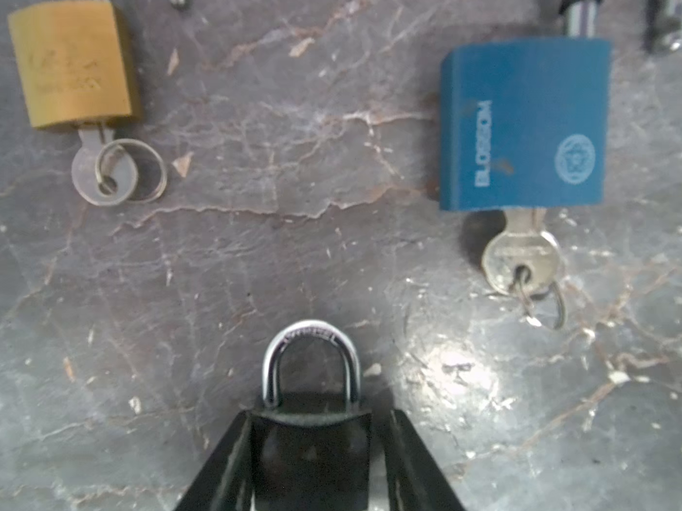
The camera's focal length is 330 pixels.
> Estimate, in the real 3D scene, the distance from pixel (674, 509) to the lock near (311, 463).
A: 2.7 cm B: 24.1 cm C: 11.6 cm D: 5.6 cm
C
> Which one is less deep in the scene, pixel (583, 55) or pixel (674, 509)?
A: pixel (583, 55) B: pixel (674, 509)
A
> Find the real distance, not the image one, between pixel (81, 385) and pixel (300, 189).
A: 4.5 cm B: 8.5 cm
B
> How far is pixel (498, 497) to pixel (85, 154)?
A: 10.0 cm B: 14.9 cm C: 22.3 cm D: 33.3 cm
B
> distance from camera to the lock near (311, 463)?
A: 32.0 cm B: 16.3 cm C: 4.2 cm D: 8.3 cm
D
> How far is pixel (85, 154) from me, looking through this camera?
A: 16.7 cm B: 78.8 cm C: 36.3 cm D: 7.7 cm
D
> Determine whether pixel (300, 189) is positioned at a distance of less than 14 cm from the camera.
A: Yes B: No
A
